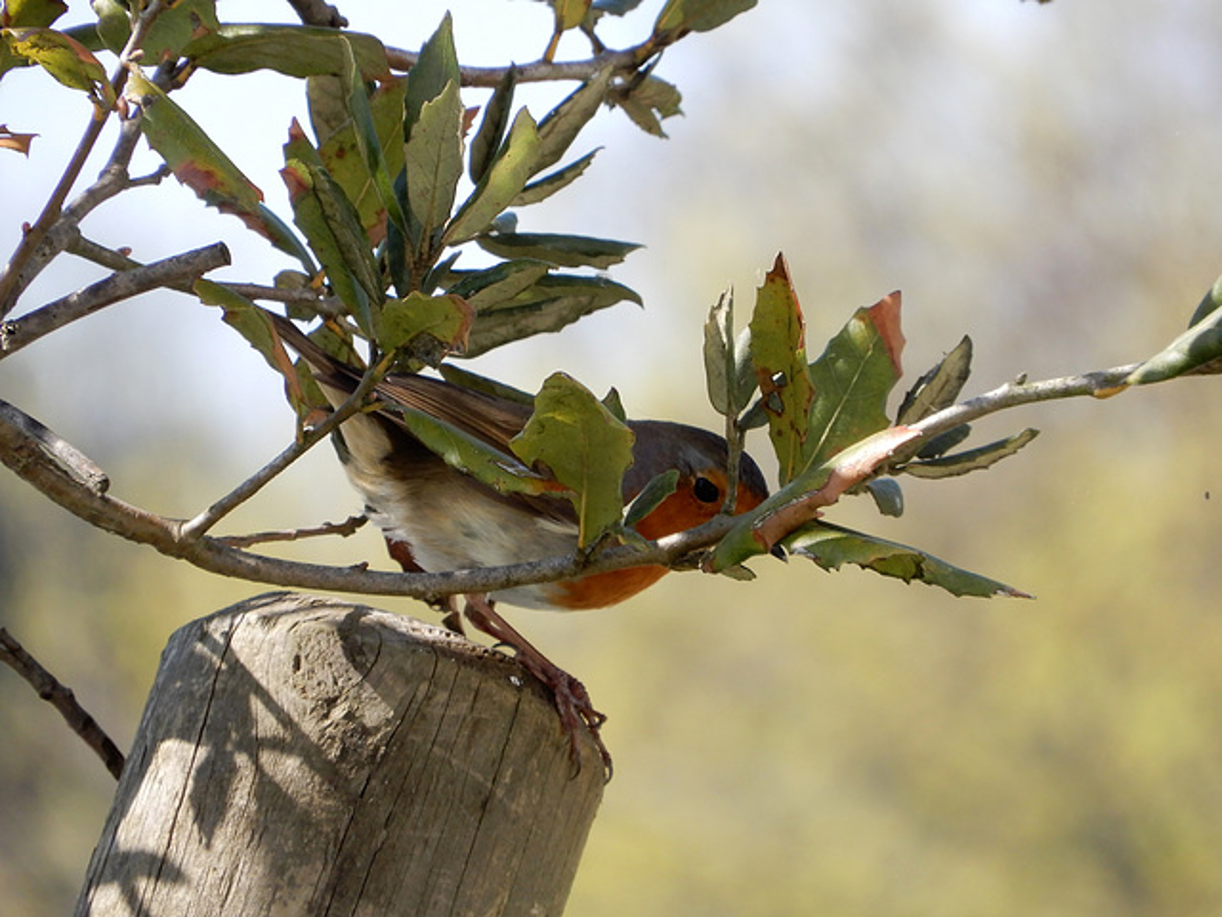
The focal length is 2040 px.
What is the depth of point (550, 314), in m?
0.368
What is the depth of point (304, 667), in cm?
33.7
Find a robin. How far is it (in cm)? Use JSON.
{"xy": [508, 522], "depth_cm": 46.4}
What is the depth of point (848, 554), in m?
0.280
